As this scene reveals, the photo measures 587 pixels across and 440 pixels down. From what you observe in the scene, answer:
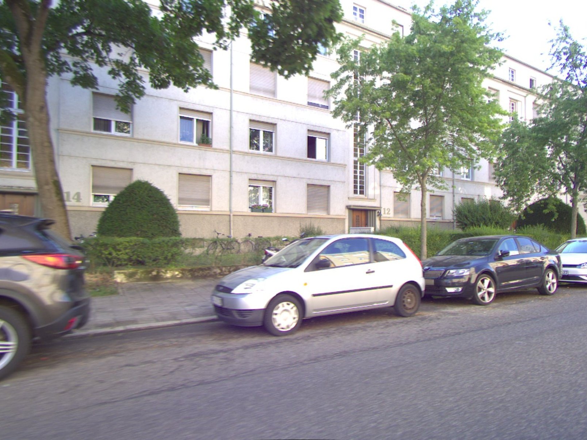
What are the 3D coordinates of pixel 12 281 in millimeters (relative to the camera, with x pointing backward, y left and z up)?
(-3572, 2738, -580)

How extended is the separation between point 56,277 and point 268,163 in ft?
52.6

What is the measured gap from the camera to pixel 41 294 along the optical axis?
3654mm

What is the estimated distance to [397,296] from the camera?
20.6 feet

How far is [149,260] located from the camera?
389 inches

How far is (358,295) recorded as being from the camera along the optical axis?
5849 mm

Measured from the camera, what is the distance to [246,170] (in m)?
18.9

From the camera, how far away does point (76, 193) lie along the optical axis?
15.1 metres

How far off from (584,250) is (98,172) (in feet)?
61.5

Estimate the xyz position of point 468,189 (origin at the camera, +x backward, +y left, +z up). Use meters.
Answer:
(-28.17, -13.76, 2.35)

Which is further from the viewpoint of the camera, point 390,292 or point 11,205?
point 11,205

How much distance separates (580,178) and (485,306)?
1715 cm

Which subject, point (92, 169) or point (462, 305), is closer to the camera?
point (462, 305)

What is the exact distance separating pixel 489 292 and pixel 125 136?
15.6 meters

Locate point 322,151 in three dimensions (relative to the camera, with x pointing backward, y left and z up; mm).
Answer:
(-24027, -1910, 4357)

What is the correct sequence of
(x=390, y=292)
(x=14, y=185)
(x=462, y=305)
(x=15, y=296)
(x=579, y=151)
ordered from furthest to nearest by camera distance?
1. (x=579, y=151)
2. (x=14, y=185)
3. (x=462, y=305)
4. (x=390, y=292)
5. (x=15, y=296)

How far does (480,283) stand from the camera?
24.5ft

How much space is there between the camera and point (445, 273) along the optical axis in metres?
7.44

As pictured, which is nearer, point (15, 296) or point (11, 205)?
point (15, 296)

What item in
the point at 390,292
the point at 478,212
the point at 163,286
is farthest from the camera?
the point at 478,212

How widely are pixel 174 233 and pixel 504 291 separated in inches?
382

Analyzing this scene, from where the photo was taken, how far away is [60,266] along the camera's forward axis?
3.94 metres

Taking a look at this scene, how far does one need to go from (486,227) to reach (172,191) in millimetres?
15036
